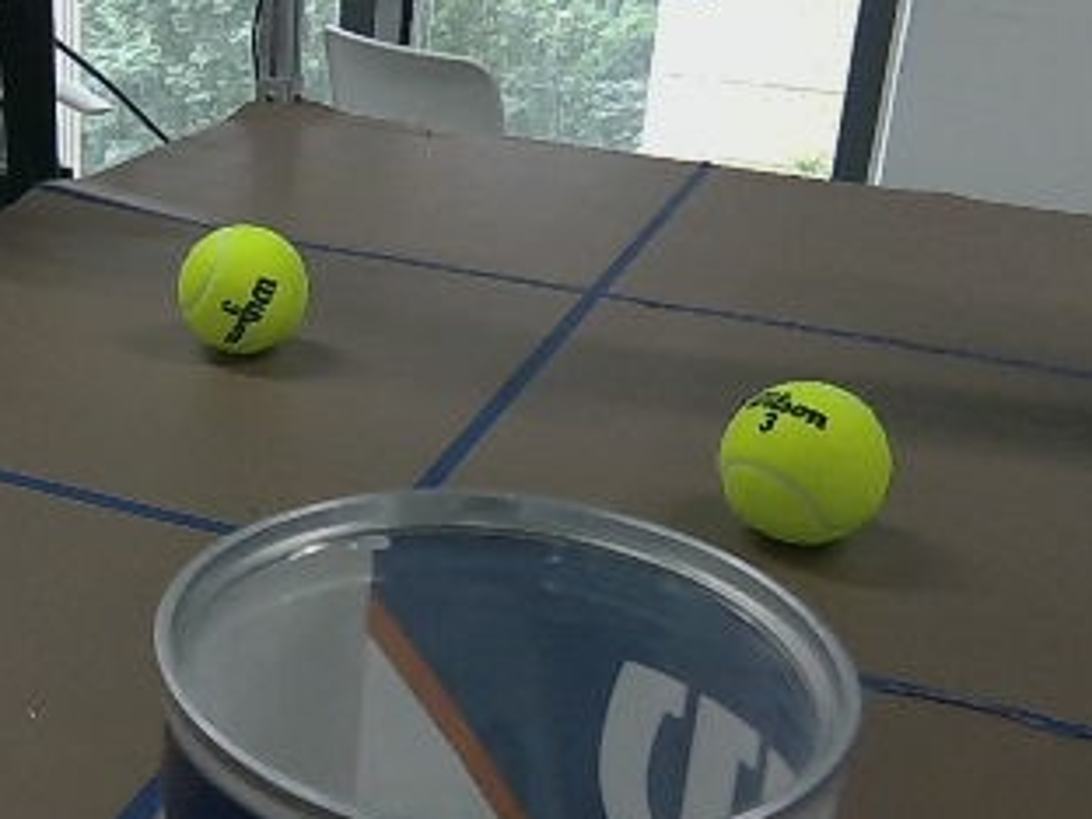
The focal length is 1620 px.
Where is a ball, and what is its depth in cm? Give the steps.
Pixel: (806, 442)
Edge pixels: (719, 463), (890, 463)
Size in pixels = 890 - 719 = 171 px
Actual size: about 6.8 cm
Depth = focal length * actual size / size in pixels = 1620 * 6.8 / 171 = 64.4 cm
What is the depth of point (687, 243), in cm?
110.9
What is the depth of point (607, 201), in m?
1.20
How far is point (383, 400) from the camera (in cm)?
81.0
